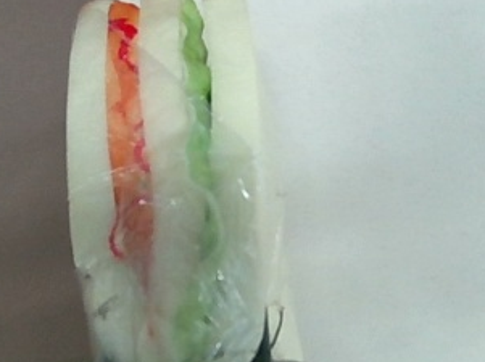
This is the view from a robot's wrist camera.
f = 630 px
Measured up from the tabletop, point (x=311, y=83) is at 0.0 cm.
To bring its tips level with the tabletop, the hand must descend 14.4 cm.
